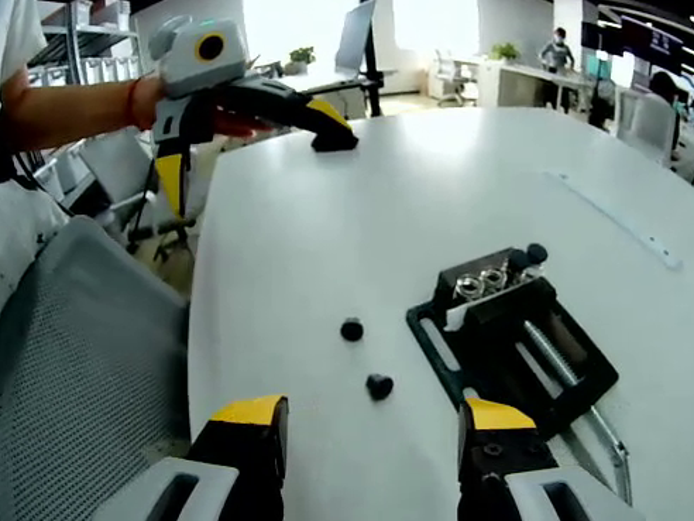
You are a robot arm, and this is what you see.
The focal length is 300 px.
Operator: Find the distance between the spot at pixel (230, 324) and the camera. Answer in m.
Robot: 0.267 m
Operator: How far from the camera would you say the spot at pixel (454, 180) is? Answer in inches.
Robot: 17.0 in
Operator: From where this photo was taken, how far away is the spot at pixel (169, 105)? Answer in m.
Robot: 0.196 m
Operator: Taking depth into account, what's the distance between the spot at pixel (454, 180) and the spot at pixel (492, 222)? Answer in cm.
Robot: 12.1 cm
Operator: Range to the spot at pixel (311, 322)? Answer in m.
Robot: 0.259 m
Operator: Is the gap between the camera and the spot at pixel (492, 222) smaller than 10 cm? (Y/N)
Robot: N
